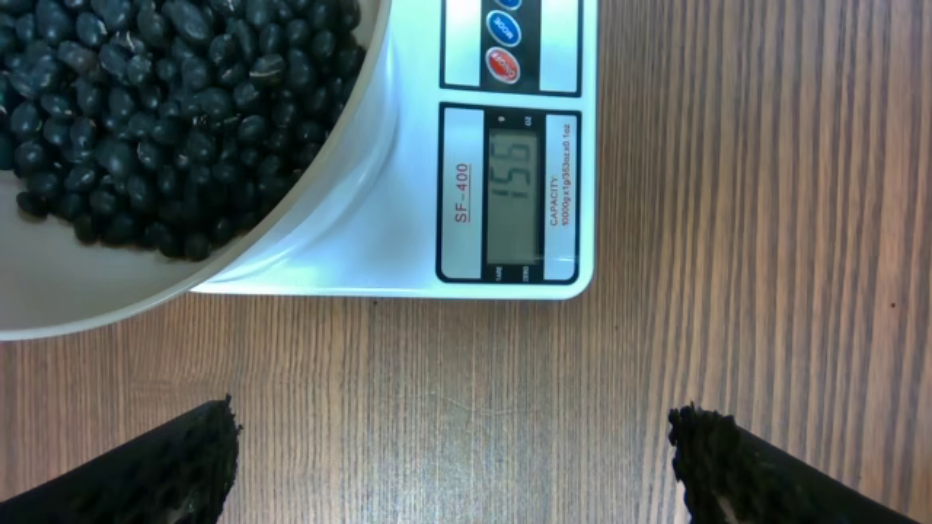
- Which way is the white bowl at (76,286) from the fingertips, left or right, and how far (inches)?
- Left 4.2in.
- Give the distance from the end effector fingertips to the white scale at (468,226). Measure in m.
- 0.096m.
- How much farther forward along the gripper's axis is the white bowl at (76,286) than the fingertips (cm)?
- 4.0cm.
